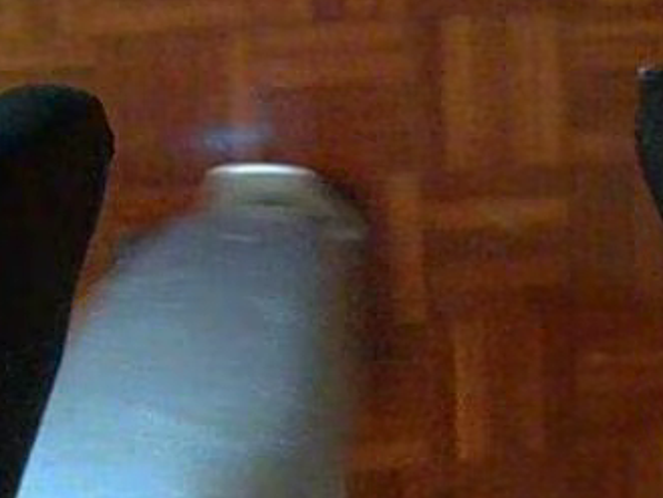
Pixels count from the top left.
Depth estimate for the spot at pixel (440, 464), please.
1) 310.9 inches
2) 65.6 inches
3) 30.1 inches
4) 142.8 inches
3
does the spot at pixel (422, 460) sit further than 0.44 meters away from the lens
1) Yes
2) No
1
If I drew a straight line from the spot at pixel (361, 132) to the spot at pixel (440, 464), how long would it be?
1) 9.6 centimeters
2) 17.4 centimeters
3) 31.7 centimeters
3
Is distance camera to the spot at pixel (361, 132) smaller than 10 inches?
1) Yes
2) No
2
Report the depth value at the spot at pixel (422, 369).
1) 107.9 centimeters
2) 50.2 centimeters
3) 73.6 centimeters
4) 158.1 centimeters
3
